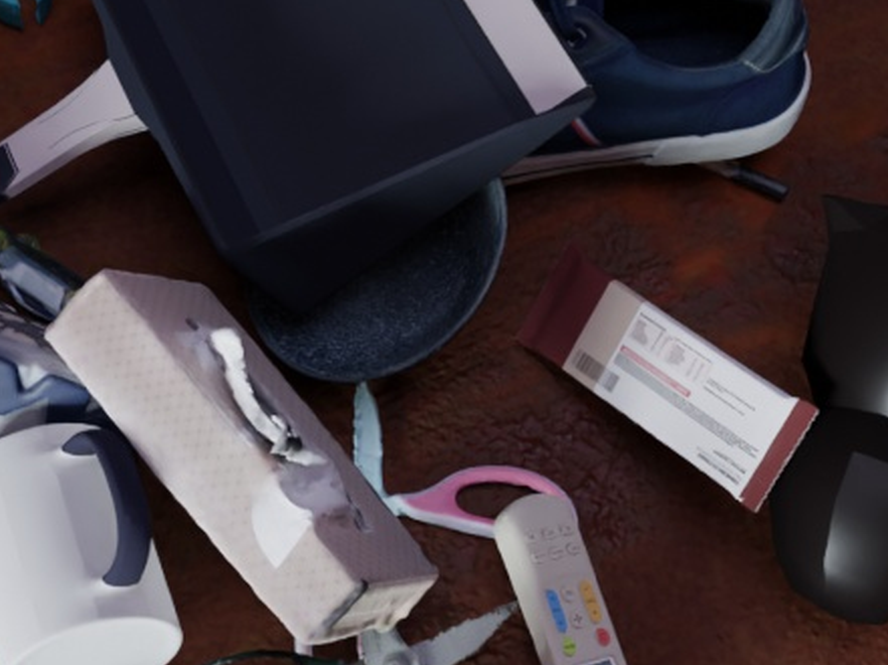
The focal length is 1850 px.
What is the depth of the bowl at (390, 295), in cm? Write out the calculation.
Endpoints: (256, 335), (508, 218)
Physical span ~ 13.3 cm
Span in pixels = sqrt((508 - 256)**2 + (335 - 218)**2) = 278 px
Depth = focal length * physical span / span in pixels = 1850 * 13.3 / 278 = 88.5 cm
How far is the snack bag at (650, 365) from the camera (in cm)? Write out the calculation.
Endpoints: (536, 300), (786, 461)
Physical span ~ 14.0 cm
Span in pixels = sqrt((786 - 536)**2 + (461 - 300)**2) = 297 px
Depth = focal length * physical span / span in pixels = 1850 * 14.0 / 297 = 87.2 cm
